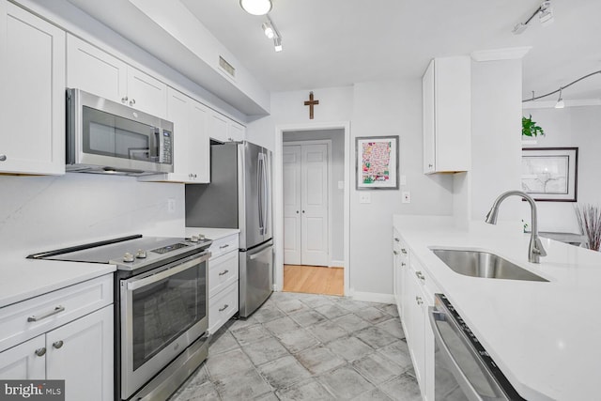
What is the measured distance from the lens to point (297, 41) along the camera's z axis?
2418 millimetres

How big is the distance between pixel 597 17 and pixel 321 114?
94.8 inches

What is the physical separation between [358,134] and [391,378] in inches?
96.2

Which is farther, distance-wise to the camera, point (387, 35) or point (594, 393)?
point (387, 35)

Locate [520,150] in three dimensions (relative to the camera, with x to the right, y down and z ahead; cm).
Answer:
(203, -46, 258)

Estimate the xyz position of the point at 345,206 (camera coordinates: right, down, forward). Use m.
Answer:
(0.54, 0.07, 3.39)

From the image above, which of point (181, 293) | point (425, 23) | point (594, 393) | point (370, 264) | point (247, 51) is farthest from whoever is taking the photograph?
point (370, 264)

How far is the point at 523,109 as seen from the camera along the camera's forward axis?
12.5ft

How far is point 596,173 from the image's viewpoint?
3.61 m

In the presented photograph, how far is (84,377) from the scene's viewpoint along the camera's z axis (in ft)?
4.07

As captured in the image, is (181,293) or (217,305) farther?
(217,305)

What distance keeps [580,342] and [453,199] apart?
2.66m

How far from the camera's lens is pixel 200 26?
2125mm

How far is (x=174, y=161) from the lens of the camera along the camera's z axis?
7.40 feet

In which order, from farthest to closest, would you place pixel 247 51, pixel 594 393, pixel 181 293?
pixel 247 51
pixel 181 293
pixel 594 393

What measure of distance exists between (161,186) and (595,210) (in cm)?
513

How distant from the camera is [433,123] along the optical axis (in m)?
2.76

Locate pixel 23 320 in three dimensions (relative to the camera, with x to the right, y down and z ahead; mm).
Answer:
(-1009, 439, 1021)

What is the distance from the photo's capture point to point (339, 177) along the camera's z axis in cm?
466

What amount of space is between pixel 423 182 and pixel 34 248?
3307 millimetres

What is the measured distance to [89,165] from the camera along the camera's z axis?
5.00ft

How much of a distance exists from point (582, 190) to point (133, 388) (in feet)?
16.9

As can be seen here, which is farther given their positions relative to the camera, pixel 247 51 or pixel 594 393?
pixel 247 51
